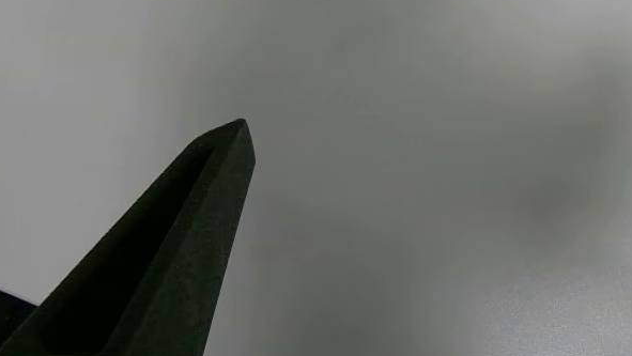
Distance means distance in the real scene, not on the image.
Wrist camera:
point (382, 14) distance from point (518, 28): 0.040 metres.
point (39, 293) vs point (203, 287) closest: Point (203, 287).
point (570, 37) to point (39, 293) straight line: 0.171 metres.
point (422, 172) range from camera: 0.200 metres.
